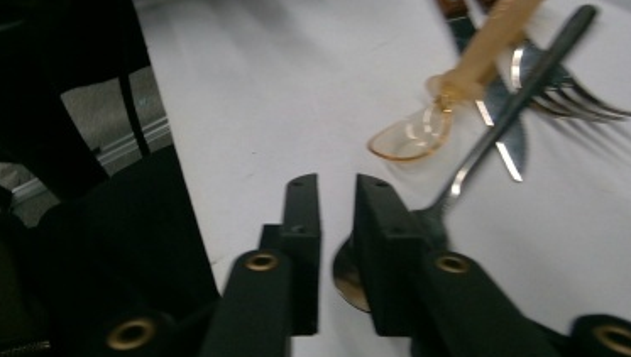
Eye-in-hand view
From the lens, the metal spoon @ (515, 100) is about 0.166 meters away.
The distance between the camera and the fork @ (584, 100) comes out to 0.162 meters.
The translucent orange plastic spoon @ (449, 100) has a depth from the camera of 0.169 meters.
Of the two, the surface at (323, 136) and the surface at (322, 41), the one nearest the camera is the surface at (323, 136).
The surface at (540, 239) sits 0.135 meters from the camera.
